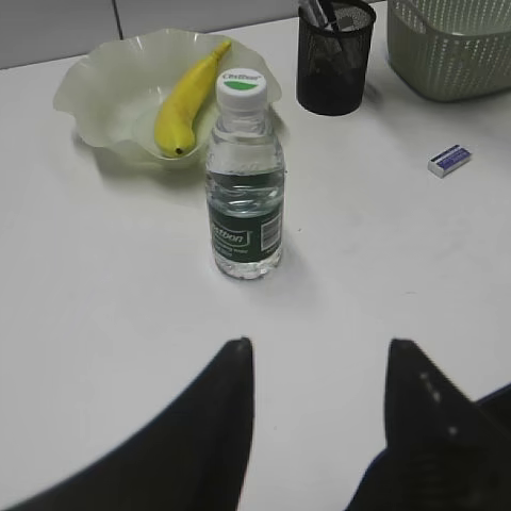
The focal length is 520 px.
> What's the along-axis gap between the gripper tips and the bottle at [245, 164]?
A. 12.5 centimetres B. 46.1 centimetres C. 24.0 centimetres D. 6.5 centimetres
C
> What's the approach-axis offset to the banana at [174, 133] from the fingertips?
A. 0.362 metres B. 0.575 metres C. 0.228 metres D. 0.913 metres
A
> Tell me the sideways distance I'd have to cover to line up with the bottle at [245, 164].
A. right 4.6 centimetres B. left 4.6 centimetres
B
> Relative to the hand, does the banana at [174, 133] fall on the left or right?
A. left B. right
A
